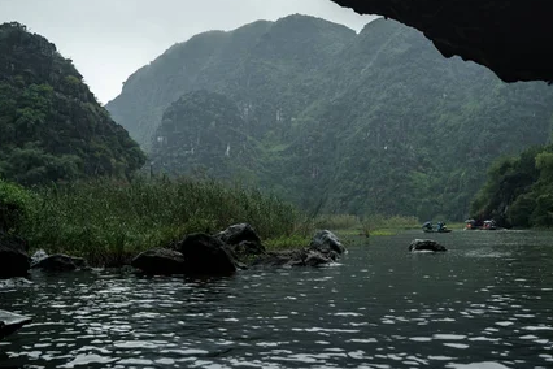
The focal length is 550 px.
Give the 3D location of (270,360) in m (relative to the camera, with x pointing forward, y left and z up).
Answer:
(7.03, 0.07, -2.23)

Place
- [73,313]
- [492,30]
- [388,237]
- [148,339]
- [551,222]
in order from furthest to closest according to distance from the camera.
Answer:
[551,222] > [388,237] > [492,30] > [73,313] > [148,339]

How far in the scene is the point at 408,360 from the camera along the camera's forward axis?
6.79m

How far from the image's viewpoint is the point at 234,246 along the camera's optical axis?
72.4ft

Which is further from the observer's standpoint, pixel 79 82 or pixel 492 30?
pixel 79 82

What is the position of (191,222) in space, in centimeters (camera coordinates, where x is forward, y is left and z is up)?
(2178, 327, -149)

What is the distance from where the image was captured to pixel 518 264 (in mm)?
19968

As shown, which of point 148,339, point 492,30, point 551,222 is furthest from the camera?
point 551,222

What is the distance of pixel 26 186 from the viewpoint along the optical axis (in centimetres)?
5514

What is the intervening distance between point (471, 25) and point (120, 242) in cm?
1453

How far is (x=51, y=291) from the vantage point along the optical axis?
13.5 meters

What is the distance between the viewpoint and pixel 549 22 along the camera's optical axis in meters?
17.8

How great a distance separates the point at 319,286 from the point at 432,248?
674 inches

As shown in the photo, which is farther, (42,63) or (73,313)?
(42,63)

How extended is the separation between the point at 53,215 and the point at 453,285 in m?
15.1

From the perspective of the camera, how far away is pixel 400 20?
2214 cm

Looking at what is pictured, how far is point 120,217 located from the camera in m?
21.9

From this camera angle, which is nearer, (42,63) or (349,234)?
(349,234)

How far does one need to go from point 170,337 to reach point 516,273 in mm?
12346

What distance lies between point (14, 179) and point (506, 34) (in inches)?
1919

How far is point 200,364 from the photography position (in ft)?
22.6

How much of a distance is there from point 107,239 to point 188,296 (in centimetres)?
835

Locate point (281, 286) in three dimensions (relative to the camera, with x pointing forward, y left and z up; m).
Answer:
(14.28, -0.13, -2.62)
